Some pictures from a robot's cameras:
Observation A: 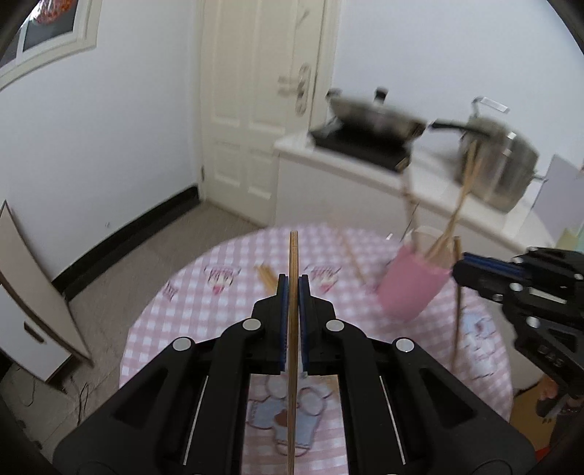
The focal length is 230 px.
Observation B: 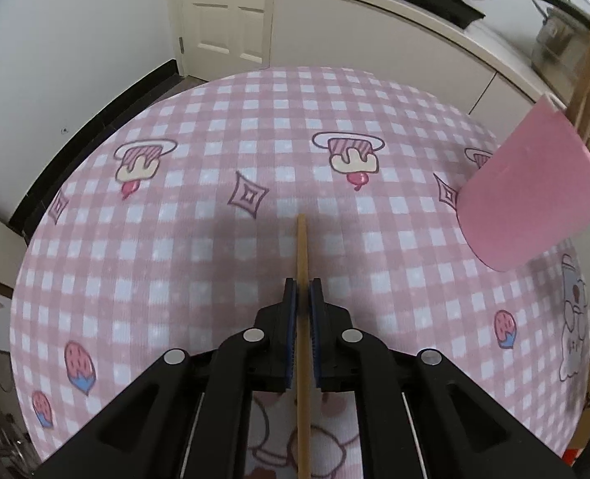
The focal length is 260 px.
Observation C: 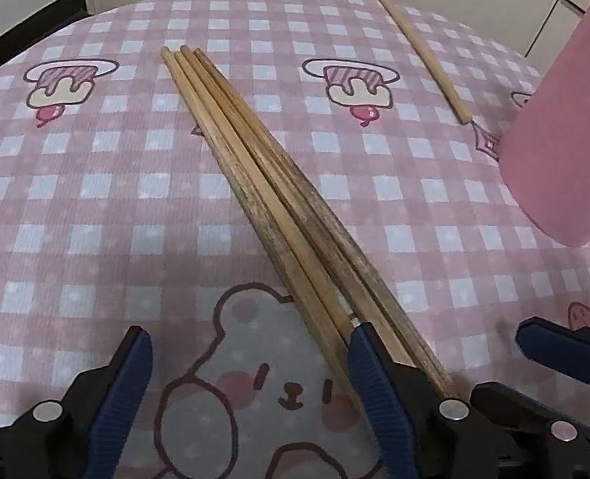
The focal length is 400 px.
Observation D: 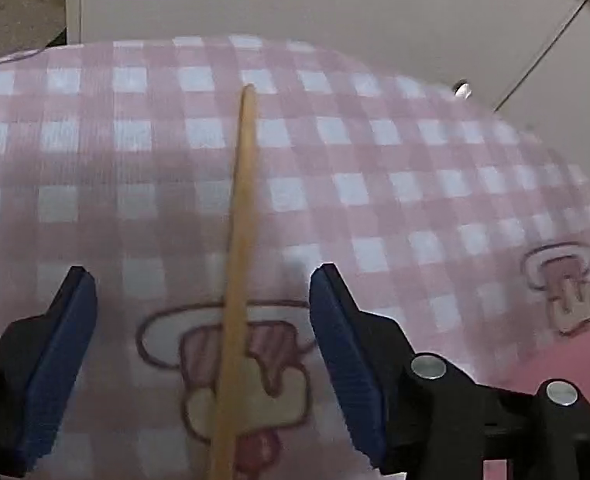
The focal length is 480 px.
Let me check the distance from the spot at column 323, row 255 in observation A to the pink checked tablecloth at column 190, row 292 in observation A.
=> 21.4 cm
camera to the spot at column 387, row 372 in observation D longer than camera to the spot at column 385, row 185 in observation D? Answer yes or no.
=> no
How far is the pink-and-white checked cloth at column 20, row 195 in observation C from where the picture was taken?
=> 13.5 cm
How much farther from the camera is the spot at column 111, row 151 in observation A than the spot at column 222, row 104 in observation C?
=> 76.9 cm
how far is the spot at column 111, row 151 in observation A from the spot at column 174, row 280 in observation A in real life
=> 120.6 cm
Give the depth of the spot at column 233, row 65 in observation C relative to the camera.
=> 19.1 cm
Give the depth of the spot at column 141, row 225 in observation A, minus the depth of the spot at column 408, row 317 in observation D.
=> 117.2 cm
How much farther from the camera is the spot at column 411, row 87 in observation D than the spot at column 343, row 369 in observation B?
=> 12.9 cm
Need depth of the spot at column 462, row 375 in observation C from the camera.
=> 13.3 cm
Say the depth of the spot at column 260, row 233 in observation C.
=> 14.6 cm
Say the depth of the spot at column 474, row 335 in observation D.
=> 15.7 cm
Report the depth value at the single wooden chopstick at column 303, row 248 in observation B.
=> 13.3 cm
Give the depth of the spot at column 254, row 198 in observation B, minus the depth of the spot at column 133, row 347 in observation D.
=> 2.8 cm
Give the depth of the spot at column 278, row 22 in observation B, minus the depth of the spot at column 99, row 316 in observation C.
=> 20.8 cm
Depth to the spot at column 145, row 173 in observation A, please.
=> 122.4 cm
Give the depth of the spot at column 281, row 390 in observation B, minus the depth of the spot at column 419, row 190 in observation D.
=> -10.4 cm
